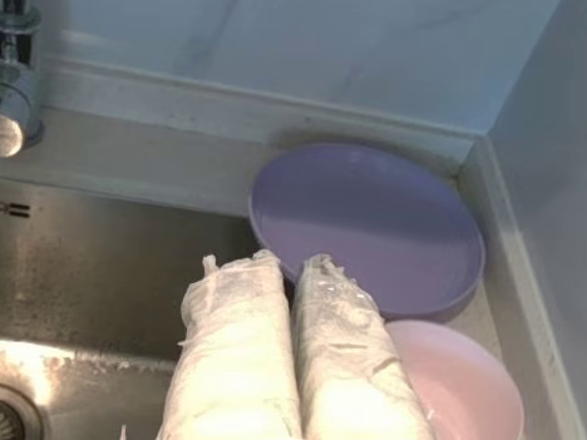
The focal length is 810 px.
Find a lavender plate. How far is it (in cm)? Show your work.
Location: (365, 222)
Opposite edges: (253, 185), (484, 269)
Span in pixels = sqrt((484 - 253)^2 + (269 - 185)^2) = 246 px
True span ≈ 21.5 cm
Depth = focal length * true span / span in pixels = 810 * 21.5 / 246 = 70.8 cm
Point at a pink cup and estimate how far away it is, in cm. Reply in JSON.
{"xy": [465, 398], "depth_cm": 60.6}
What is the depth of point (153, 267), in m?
0.78
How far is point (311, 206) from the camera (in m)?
0.72
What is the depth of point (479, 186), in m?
0.77
